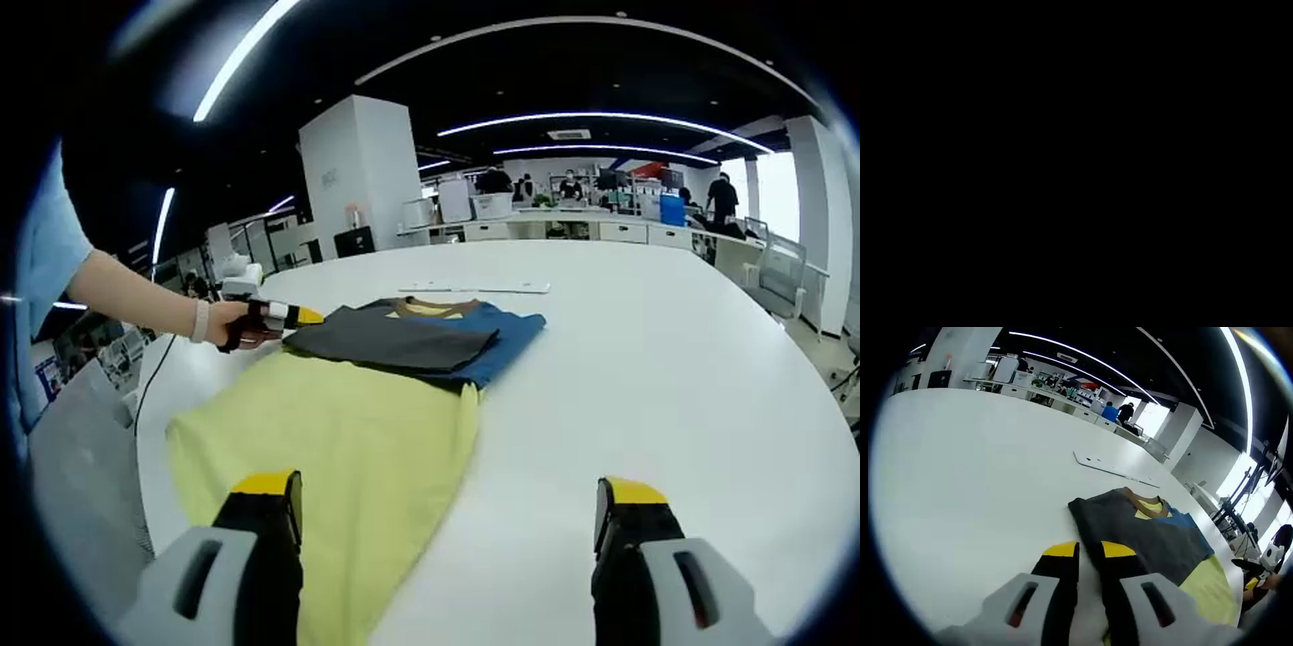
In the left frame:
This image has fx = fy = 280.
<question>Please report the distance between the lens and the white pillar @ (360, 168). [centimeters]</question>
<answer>238.3 centimeters</answer>
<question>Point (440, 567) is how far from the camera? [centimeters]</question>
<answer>10.8 centimeters</answer>
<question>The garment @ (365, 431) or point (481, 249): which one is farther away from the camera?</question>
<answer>Point (481, 249)</answer>
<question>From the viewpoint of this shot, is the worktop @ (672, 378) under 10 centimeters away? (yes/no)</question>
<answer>No</answer>
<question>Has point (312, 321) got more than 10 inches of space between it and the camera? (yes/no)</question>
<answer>Yes</answer>
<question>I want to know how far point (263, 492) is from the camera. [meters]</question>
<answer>0.077 meters</answer>
